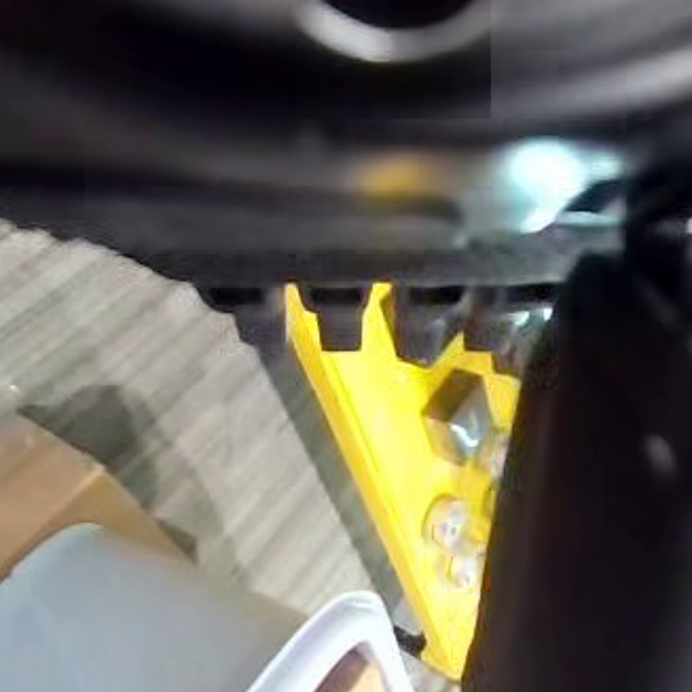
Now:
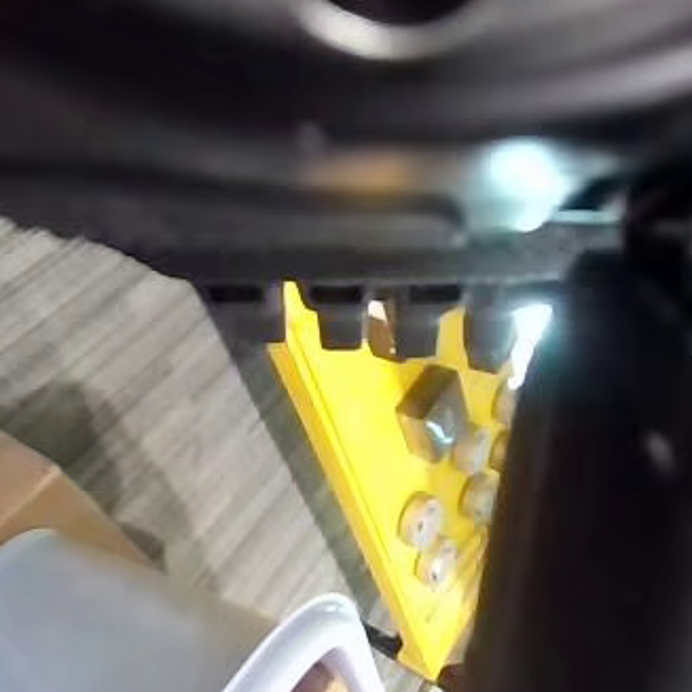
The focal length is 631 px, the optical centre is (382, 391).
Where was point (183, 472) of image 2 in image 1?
[214, 472]
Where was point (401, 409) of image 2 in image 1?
[426, 412]
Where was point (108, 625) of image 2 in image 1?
[150, 614]
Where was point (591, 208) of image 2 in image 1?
on the gripper
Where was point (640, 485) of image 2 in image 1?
on the gripper
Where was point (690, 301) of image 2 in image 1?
on the gripper
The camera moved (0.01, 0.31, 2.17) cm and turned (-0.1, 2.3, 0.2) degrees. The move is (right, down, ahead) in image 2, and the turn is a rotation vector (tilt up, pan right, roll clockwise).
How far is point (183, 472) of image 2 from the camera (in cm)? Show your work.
Same point in image 1: (214, 472)
Lens distortion: small
With the camera's turn undone = (214, 472) rotated by (0.1, -2.3, -0.2) degrees = (187, 472)
Parallax in x = 187 − 183 = 4 px, too small to triangulate
Estimated depth ≈ 99.6 cm
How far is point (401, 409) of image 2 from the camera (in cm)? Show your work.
Same point in image 1: (426, 412)
Lens distortion: small
With the camera's turn undone = (426, 412) rotated by (0.1, -2.3, -0.2) degrees = (401, 411)
Parallax in y = 411 − 409 = 2 px, too small to triangulate
Estimated depth ≈ 104.5 cm
